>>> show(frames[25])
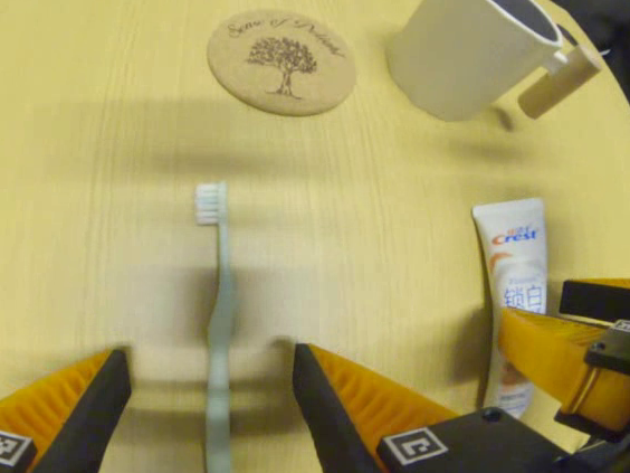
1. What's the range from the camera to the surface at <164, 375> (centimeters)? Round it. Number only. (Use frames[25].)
14
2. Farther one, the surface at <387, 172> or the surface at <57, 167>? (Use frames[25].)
surface at <387, 172>
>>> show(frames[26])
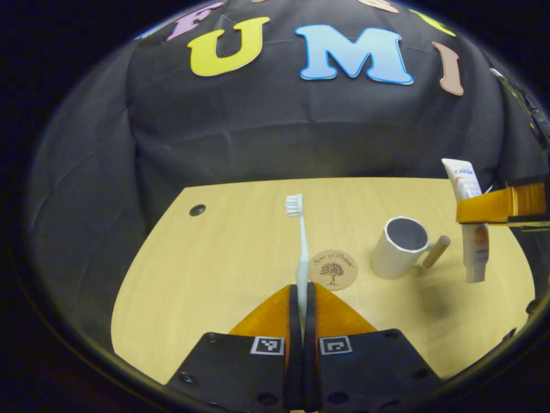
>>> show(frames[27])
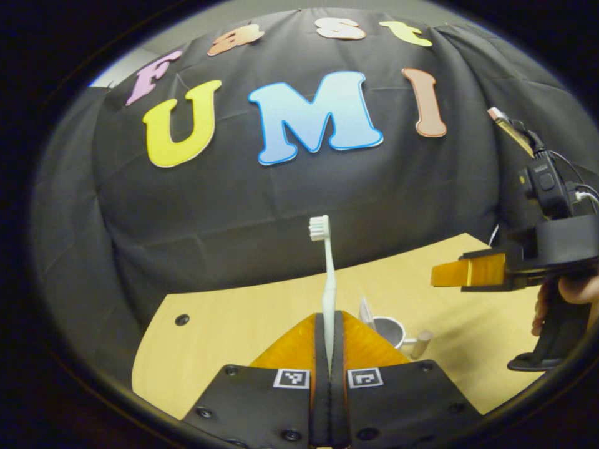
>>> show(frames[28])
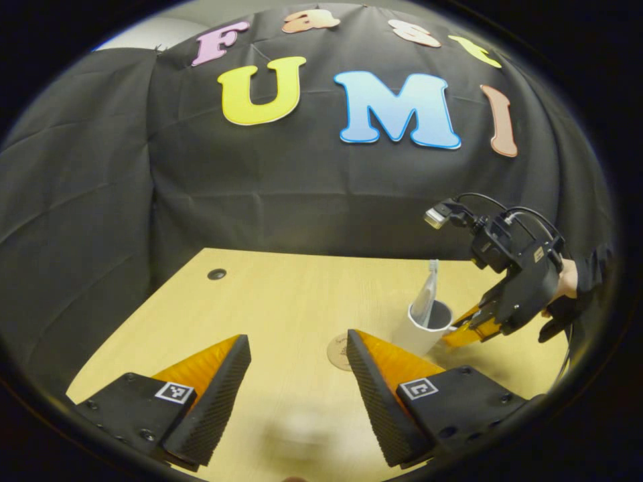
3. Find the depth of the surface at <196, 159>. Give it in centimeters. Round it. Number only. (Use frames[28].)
70
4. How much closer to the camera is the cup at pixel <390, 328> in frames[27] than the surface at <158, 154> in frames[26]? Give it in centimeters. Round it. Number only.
46
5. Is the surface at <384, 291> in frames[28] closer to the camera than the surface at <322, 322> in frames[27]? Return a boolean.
false
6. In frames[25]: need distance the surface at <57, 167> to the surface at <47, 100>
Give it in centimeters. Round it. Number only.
5
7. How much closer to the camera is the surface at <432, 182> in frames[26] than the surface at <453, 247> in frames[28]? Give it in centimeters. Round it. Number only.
20
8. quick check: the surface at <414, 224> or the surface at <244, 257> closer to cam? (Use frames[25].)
surface at <244, 257>
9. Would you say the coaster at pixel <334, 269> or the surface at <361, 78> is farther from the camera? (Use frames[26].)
surface at <361, 78>
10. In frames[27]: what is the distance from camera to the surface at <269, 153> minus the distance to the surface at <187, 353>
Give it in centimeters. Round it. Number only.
24
